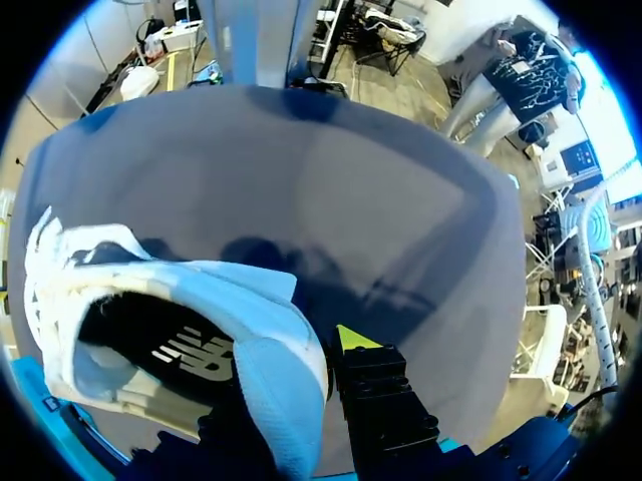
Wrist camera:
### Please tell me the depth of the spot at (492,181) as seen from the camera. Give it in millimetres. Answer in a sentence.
The spot at (492,181) appears at a camera distance of 352 millimetres.

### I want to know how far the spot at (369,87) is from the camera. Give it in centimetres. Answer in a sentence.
The estimated depth of the spot at (369,87) from the camera is 128.6 centimetres.

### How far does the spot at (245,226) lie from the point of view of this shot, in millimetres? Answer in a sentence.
Seen from the camera, the spot at (245,226) lies at a depth of 231 millimetres.

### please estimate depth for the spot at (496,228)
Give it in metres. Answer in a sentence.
Seen from the camera, the spot at (496,228) lies at a depth of 0.332 metres.

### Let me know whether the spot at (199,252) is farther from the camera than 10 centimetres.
Yep.

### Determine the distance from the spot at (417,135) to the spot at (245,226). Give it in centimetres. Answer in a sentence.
The segment joining the spot at (417,135) and the spot at (245,226) has a length of 32.1 centimetres.

